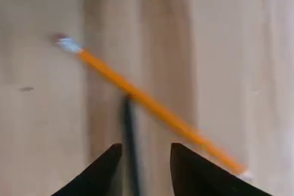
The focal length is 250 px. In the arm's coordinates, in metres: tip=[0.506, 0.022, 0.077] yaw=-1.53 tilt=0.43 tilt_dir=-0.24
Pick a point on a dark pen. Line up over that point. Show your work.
Dark pen: at (131, 138)
Spot straight below the gripper: (125, 141)
Gap right in the image ≈ 0.004 m
Gap up in the image ≈ 0.002 m
Image right, in the arm's axes = (cos(yaw), sin(yaw)) = (cos(-1.53), sin(-1.53)) = (0.041, -0.999)
Image up, in the arm's axes = (-sin(yaw), cos(yaw)) = (0.999, 0.041)
Move = gap right · image right + gap up · image up = 0.004 · (0.041, -0.999) + 0.002 · (0.999, 0.041) = (0.002, -0.004) m
New position = tip + move = (0.506, 0.022) + (0.002, -0.004) = (0.508, 0.018) m
Distance to move = √(0.002² + (-0.004)²) = 0.004 m
Lined up already (within 0.02 m)? 0.004 < 0.02, so yes
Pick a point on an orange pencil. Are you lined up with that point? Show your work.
Orange pencil: at (143, 104)
Spot straight below the gripper: (125, 141)
Gap right in the image ≈ 0.013 m
Gap up in the image ≈ 0.028 m
Image right, in the arm's axes = (cos(yaw), sin(yaw)) = (cos(-1.53), sin(-1.53)) = (0.041, -0.999)
Image up, in the arm's axes = (-sin(yaw), cos(yaw)) = (0.999, 0.041)
Move = gap right · image right + gap up · image up = 0.013 · (0.041, -0.999) + 0.028 · (0.999, 0.041) = (0.029, -0.012) m
New position = tip + move = (0.506, 0.022) + (0.029, -0.012) = (0.535, 0.010) m
Distance to move = √(0.029² + (-0.012)²) = 0.031 m
Lined up (within 0.02 m)? 0.031 ≥ 0.02, so no
